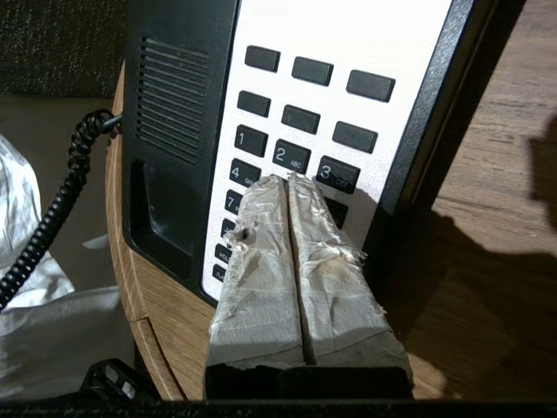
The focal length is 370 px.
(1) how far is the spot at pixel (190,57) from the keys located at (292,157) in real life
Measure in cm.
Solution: approximately 6.6 centimetres
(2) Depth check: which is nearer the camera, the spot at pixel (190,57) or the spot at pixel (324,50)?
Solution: the spot at pixel (324,50)
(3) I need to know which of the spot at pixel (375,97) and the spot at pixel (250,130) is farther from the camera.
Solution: the spot at pixel (250,130)
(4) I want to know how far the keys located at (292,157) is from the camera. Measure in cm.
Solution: approximately 14.2 centimetres
